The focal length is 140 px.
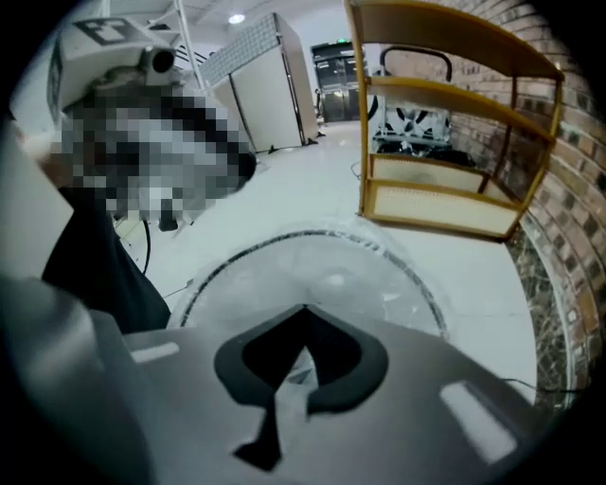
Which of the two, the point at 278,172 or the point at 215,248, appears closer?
the point at 215,248

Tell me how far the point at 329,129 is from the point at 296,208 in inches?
124.99

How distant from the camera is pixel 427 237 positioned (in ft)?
1.39

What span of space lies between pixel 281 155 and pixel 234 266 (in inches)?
68.89

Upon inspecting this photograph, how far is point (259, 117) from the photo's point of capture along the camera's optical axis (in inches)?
61.06

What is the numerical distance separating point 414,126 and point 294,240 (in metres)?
1.32

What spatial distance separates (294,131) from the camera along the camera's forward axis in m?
1.55

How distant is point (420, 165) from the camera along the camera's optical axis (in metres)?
0.50

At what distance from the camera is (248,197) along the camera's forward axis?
90.1 centimetres

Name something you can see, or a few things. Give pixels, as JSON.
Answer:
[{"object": "clear plastic trash bag", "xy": [327, 276]}]

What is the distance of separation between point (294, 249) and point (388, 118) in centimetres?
126.3

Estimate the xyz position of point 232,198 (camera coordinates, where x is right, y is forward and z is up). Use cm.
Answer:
(-53.2, 96.1, 28.9)

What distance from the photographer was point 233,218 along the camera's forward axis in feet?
2.47

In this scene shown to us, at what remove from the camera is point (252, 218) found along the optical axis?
706 millimetres

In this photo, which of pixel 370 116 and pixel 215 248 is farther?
pixel 370 116

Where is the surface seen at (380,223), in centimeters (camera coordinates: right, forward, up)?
(28.7, 51.2, 5.8)

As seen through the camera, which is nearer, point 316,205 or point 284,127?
point 316,205

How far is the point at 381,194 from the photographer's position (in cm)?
40.7
